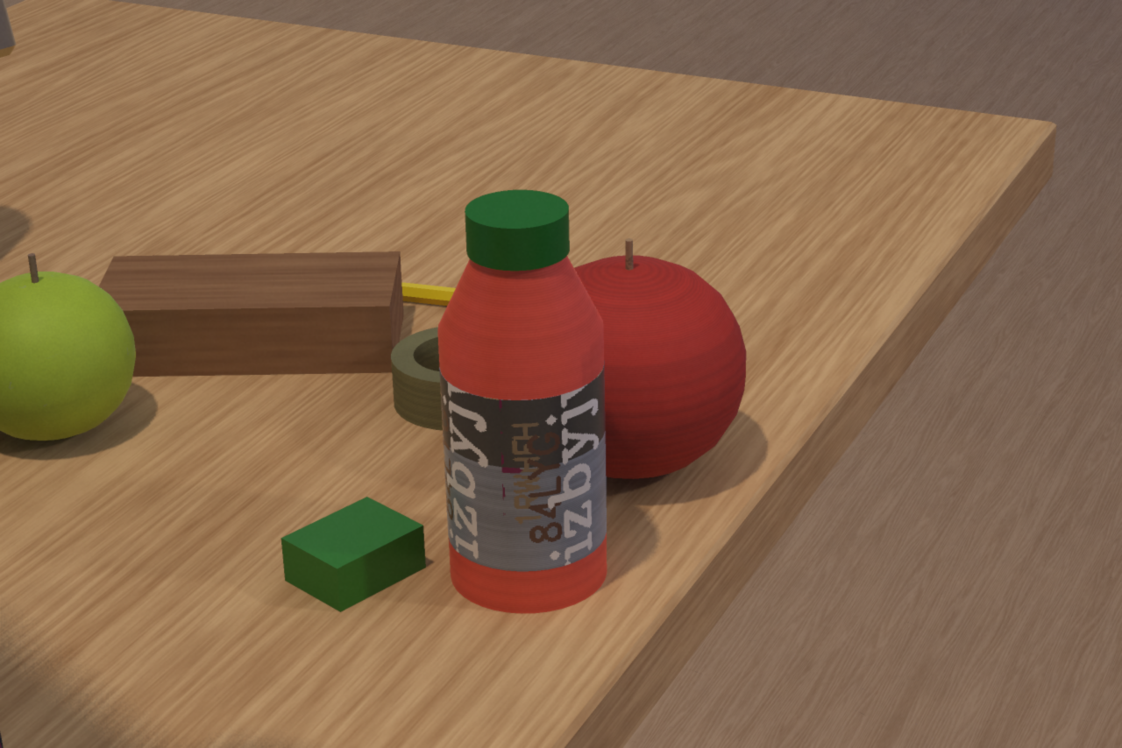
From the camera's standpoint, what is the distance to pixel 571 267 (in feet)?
2.032

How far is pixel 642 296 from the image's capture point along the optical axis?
26.91 inches

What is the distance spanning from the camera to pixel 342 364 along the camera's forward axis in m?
0.793

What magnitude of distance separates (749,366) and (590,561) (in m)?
0.169

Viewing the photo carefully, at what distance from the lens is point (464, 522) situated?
0.640 m

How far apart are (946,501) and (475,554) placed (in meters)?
1.865

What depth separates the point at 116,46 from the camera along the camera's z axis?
1.165 metres

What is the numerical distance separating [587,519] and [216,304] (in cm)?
21.2

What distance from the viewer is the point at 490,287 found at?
23.95 inches

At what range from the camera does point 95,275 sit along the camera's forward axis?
0.883 meters

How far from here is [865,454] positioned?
2.550 metres

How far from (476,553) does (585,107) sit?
0.459 metres

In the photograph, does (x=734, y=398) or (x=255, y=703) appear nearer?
(x=255, y=703)

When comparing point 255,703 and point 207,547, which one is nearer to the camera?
point 255,703

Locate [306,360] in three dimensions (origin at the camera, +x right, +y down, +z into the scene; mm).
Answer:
(-95, -5, 792)

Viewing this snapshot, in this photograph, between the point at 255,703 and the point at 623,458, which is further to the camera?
the point at 623,458

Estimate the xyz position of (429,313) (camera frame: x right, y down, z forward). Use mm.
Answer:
(-52, -24, 842)
